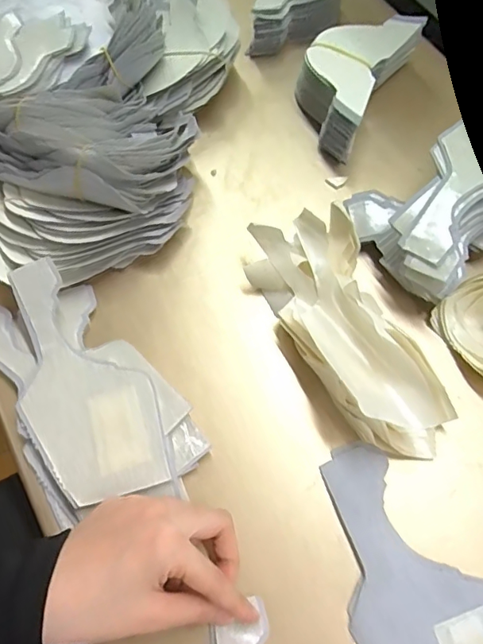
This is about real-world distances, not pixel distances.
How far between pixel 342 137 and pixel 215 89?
0.422ft

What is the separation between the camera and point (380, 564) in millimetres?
320

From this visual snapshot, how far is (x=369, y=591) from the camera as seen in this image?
1.031 feet

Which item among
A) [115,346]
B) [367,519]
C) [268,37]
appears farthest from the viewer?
[268,37]

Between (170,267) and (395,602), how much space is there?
0.946 ft

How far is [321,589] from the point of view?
324 millimetres

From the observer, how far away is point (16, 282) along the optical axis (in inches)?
14.70

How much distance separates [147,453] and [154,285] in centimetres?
14.1

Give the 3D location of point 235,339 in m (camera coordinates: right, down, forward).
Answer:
(-0.005, 0.013, 0.398)

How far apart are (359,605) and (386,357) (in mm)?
159

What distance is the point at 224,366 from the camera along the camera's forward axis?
1.271 feet

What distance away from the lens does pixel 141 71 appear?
44.5 centimetres

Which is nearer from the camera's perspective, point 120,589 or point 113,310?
point 120,589

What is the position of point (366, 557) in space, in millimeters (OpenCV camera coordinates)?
(80, 151, 323)

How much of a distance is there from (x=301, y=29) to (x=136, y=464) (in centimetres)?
44.9

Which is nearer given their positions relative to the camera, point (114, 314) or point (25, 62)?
point (114, 314)

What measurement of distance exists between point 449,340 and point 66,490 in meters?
0.295

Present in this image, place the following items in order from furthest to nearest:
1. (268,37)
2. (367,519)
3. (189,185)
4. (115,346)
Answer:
(268,37), (189,185), (115,346), (367,519)

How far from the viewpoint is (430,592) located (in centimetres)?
31.4

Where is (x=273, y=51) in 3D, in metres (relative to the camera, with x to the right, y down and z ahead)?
(0.032, -0.273, 0.508)

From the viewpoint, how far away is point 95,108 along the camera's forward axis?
0.408m

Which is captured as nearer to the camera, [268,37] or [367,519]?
[367,519]

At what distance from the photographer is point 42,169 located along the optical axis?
14.78 inches
